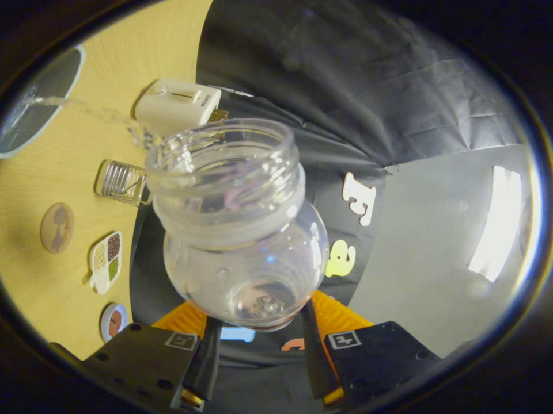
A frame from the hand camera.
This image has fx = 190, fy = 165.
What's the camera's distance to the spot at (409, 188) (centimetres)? Looks like 131.7cm.
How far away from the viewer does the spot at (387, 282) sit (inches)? Around 49.0in.
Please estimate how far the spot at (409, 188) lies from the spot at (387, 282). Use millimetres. approx 913mm
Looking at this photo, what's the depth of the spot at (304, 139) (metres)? Maybe 1.052m.
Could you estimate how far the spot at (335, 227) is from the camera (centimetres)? That's 109.8cm.
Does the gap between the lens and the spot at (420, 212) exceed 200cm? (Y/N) N
